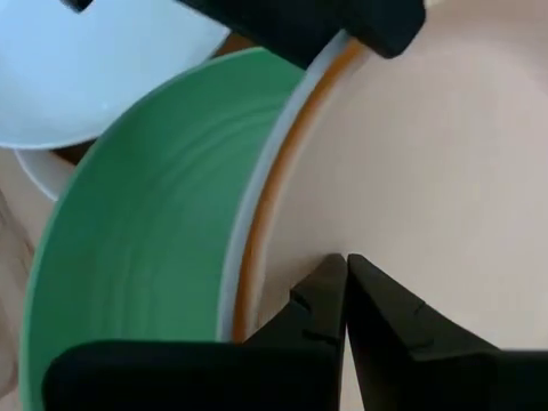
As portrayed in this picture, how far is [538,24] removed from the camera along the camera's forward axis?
0.122 meters

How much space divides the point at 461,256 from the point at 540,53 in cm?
8.2

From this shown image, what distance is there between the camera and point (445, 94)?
123 mm

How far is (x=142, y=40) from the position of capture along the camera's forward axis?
0.301m

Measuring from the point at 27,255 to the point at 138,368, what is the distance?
0.291 meters

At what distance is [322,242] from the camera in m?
0.110

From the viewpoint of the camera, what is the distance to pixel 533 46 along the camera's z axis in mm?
128

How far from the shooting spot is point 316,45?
0.348ft

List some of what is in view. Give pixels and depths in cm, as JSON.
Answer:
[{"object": "peach plate", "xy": [468, 184], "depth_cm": 13.7}]

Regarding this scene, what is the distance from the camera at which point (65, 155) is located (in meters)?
0.290

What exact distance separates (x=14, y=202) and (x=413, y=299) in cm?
31.1

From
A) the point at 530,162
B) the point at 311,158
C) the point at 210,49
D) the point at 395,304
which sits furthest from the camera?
the point at 210,49

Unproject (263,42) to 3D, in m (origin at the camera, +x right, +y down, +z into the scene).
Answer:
(-0.003, -0.046, 0.106)

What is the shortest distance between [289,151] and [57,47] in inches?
12.43

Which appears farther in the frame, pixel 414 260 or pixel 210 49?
pixel 210 49

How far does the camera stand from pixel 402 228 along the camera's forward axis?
0.420 ft

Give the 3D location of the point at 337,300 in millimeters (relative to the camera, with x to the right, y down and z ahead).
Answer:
(13, 19, 74)

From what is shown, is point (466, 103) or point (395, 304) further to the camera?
point (466, 103)
